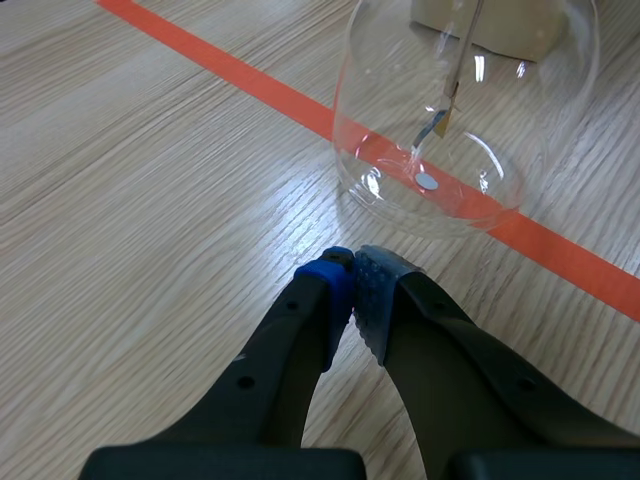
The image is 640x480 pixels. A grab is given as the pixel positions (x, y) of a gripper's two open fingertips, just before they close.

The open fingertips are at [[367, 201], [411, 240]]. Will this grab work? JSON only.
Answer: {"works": false, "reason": "finger_hits_object"}

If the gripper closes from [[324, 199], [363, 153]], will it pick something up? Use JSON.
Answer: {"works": false, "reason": "slips"}

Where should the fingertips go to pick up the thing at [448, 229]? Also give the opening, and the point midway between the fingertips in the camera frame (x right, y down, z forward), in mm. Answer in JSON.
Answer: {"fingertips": [[374, 243], [401, 198]], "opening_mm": 29, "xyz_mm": [29, -13, 179]}

